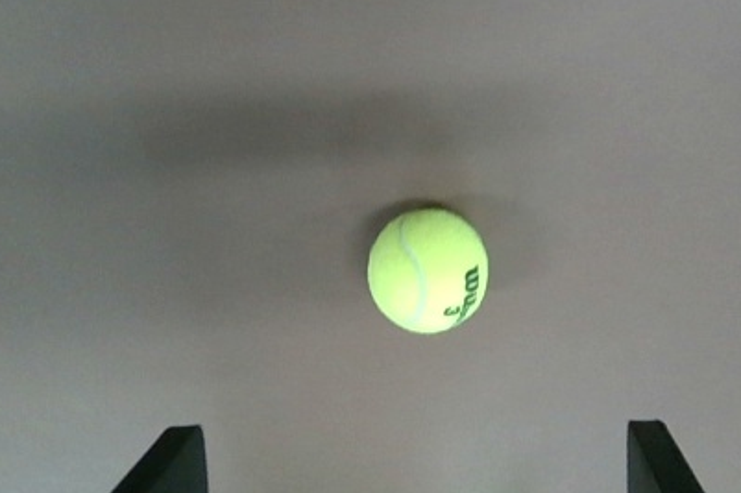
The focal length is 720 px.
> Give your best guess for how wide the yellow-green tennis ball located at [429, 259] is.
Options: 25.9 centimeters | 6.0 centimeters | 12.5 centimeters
6.0 centimeters
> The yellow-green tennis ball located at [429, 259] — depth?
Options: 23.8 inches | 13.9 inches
13.9 inches
